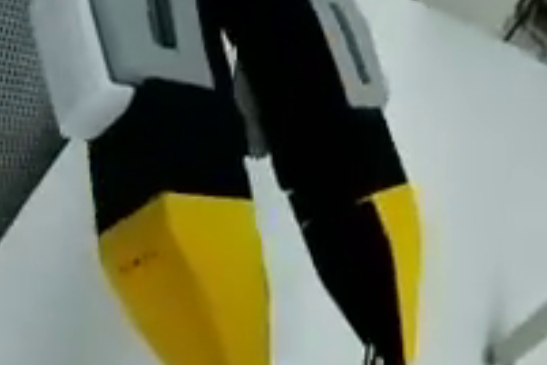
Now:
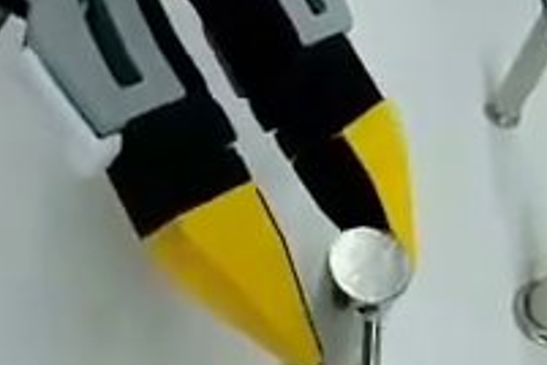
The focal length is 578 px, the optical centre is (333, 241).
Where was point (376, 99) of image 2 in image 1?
moved
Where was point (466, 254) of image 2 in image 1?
out of view
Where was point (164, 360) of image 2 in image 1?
out of view
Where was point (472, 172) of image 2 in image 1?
out of view
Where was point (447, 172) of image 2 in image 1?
out of view
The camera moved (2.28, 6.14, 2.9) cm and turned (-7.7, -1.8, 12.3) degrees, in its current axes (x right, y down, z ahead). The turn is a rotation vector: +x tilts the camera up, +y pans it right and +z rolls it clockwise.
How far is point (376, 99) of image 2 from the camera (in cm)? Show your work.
Match in image 1: it moved, so can't triangulate
Depth ≈ 14.9 cm
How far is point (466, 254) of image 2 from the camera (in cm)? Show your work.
Match in image 1: out of view, so can't triangulate
Depth ≈ 21.8 cm
